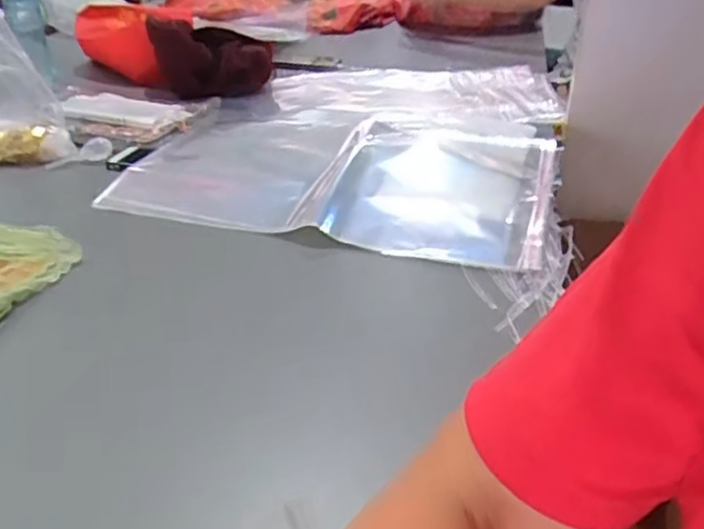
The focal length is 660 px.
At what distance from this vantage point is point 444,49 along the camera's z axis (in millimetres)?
1363

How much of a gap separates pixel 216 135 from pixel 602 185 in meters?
0.601

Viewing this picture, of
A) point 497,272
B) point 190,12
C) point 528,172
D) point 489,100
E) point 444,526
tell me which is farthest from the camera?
point 190,12

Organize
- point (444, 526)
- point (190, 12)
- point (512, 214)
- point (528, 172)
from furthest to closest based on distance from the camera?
point (190, 12)
point (528, 172)
point (512, 214)
point (444, 526)

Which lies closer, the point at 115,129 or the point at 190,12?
the point at 115,129

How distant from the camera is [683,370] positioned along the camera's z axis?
24.5cm

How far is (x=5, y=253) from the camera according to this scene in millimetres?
706

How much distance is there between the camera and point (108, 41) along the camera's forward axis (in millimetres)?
1198

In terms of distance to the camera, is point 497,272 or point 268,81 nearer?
point 497,272

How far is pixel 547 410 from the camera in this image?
0.876ft

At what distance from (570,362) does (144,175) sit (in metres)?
0.720

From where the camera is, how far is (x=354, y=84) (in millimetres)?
1243

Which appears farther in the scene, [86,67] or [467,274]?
[86,67]

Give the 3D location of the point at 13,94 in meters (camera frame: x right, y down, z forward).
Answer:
(-0.455, -0.228, 0.893)

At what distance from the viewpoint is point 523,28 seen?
5.179 feet

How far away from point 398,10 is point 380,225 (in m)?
1.224

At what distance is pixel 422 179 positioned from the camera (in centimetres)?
84.7

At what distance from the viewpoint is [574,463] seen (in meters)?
0.267

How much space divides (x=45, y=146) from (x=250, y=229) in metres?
0.349

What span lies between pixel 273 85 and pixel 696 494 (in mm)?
1092

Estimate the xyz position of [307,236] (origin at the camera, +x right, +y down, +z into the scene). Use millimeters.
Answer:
(-50, -32, 755)

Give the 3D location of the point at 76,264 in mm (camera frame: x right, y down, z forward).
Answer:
(-290, 0, 700)

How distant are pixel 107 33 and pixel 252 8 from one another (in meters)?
0.585
